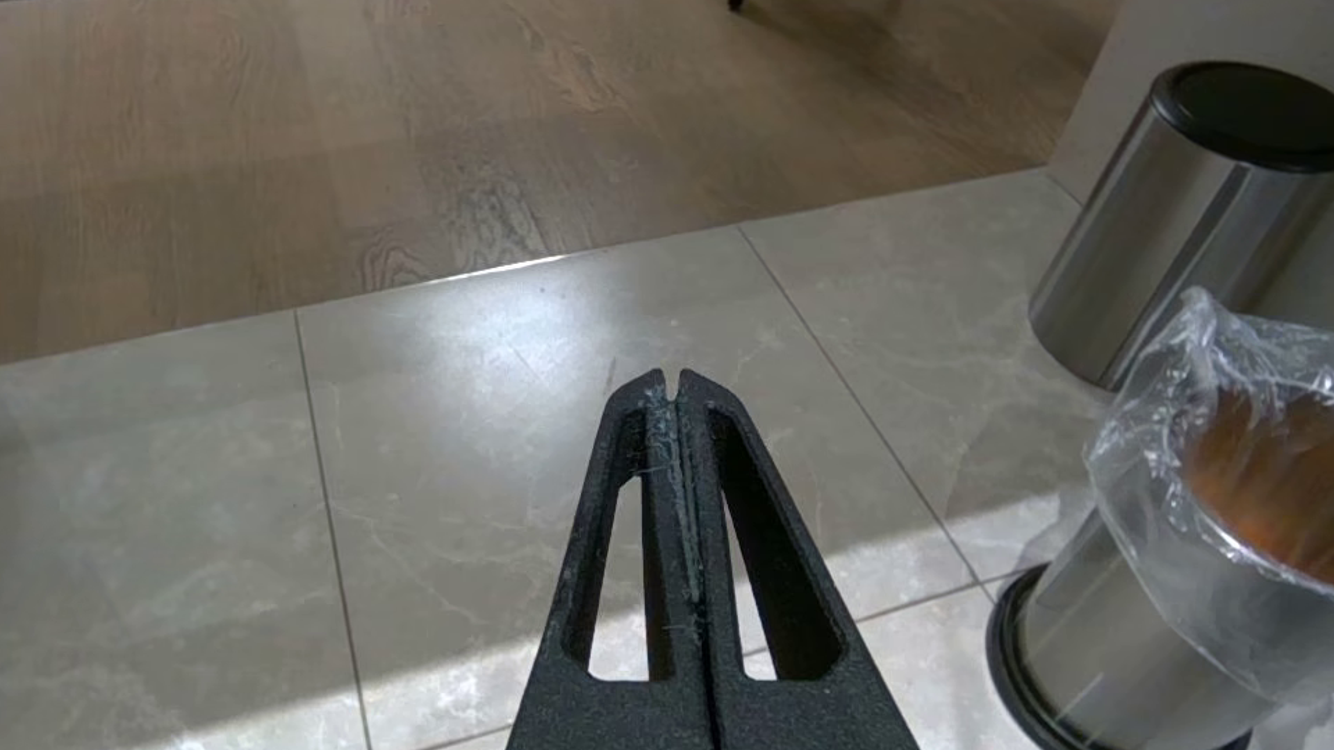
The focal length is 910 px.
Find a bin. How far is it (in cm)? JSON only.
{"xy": [1244, 143], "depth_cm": 86.1}
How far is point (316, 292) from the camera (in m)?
1.176
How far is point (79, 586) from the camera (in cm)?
88.1
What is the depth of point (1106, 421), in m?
0.626
